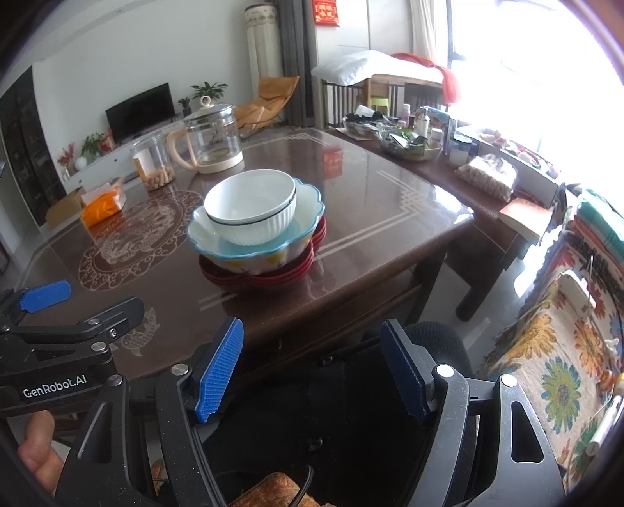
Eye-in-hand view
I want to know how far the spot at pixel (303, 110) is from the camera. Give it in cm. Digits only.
235.9
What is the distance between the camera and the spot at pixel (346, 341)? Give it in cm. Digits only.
49.0
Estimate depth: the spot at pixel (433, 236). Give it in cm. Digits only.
37.1
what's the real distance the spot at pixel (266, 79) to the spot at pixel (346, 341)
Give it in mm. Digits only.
2698
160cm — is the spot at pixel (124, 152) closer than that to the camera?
no
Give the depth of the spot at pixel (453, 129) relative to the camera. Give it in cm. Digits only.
73.5
